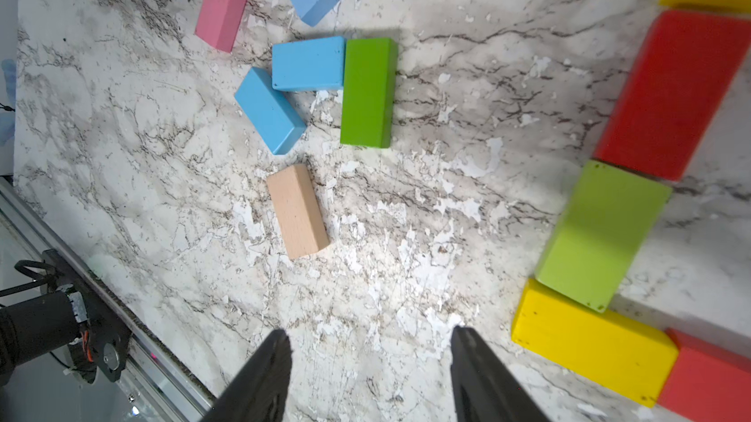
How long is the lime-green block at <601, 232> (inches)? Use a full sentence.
End to end, the lime-green block at <601, 232> spans about 2.4 in.

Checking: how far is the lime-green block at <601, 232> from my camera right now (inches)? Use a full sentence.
The estimated depth of the lime-green block at <601, 232> from the camera is 5.4 in.

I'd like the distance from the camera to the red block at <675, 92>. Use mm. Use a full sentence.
The red block at <675, 92> sits 123 mm from the camera.

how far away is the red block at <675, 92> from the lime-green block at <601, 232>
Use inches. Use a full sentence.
distance from the lime-green block at <601, 232> to the red block at <675, 92> is roughly 2.4 in

